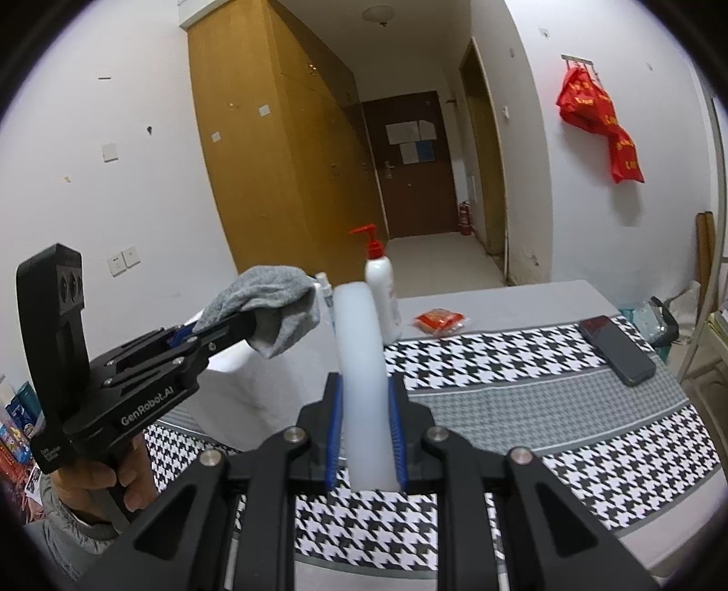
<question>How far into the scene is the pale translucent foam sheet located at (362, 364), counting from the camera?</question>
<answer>11.7 centimetres</answer>
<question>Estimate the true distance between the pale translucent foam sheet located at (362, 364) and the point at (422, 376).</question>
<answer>29.6 centimetres</answer>
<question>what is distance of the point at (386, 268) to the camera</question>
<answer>43.1 centimetres</answer>
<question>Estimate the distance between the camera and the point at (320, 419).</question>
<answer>8.2 centimetres</answer>
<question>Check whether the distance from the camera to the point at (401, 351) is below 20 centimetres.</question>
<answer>no</answer>
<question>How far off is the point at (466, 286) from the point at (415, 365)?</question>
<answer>200.2 centimetres</answer>
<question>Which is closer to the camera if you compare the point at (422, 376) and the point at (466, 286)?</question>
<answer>the point at (422, 376)</answer>
